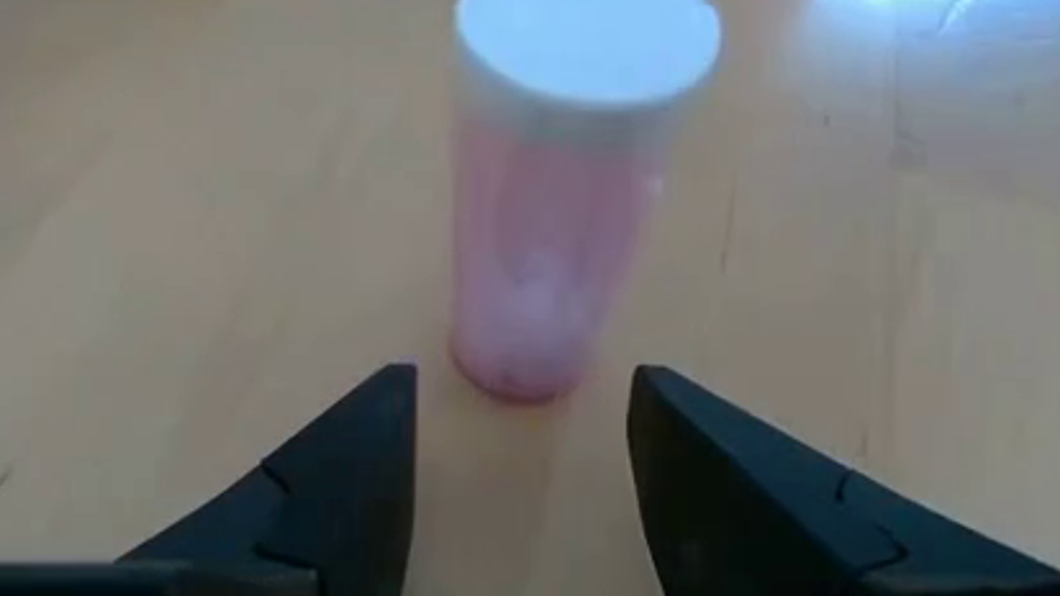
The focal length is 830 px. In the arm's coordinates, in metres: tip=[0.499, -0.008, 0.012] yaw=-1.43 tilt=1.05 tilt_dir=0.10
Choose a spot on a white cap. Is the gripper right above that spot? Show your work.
White cap: at (589, 24)
Spot straight below the gripper: (512, 458)
Error right in the image ≈ 0.000 m
Error up in the image ≈ 0.015 m
Image right, in the arm's axes = (cos(yaw), sin(yaw)) = (cos(-1.43), sin(-1.43)) = (0.140, -0.990)
Image up, in the arm's axes = (-sin(yaw), cos(yaw)) = (0.990, 0.140)
Move = error right · image right + error up · image up = 0.000 · (0.140, -0.990) + 0.015 · (0.990, 0.140) = (0.015, 0.002) m
Goal = tip + move = (0.499, -0.008) + (0.015, 0.002) = (0.514, -0.006) m
Distance to move = √(0.015² + 0.002²) = 0.015 m
Lined up (within 0.02 m)? 0.015 < 0.02, so yes
